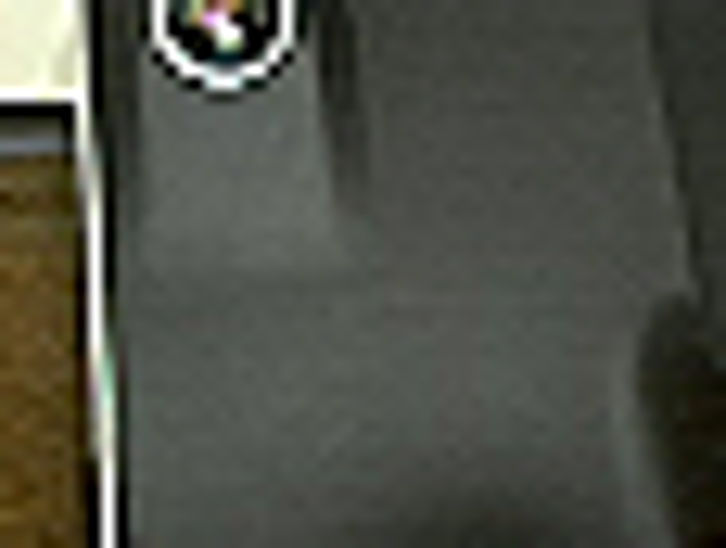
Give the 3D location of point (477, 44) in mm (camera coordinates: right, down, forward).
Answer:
(47, -93, 467)

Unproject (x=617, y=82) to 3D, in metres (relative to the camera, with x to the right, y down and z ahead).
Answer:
(0.105, -0.079, 0.464)

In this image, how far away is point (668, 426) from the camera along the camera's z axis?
422 millimetres

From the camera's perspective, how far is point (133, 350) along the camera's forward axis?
0.431 meters

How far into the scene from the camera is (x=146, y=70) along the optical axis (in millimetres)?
452

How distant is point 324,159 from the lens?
0.452 metres

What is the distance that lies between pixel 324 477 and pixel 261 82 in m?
0.153

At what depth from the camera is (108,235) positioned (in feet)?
1.444

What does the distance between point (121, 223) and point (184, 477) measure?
0.097 m

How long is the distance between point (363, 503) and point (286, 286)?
0.085 m

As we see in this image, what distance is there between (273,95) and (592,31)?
133 mm

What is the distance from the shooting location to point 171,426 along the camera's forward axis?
16.66 inches

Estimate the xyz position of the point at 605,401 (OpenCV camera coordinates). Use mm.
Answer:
(91, 48, 426)

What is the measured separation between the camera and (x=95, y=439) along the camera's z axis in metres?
0.430

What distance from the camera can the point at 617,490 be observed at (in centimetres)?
41.5

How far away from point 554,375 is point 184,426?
13.5cm

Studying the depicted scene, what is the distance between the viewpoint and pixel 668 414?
423 mm

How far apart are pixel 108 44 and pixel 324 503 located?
190 mm
